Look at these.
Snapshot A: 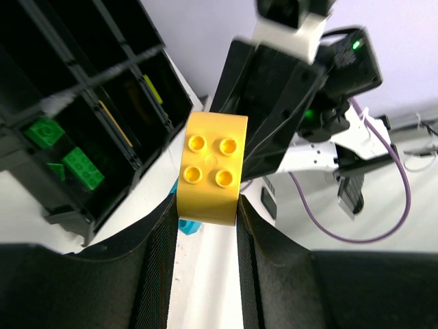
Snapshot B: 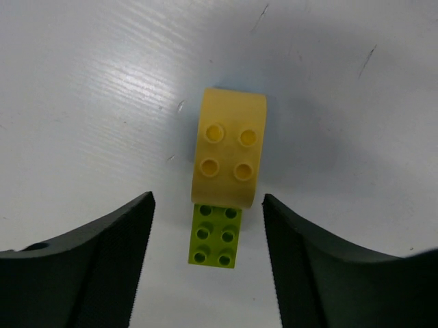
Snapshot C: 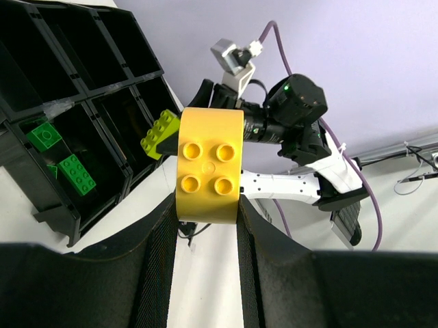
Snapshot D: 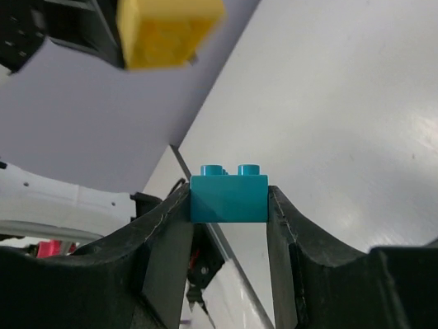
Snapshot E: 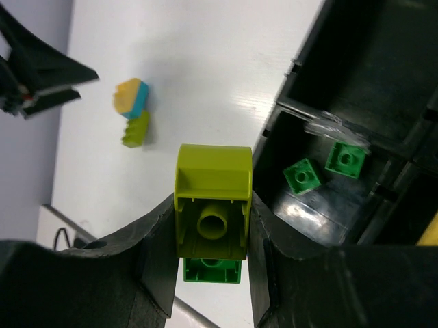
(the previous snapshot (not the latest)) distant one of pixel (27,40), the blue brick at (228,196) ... pixel (27,40)
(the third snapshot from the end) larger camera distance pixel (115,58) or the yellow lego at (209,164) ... pixel (115,58)
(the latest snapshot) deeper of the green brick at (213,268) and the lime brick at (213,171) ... green brick
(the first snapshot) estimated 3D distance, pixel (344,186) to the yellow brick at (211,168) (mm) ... 713
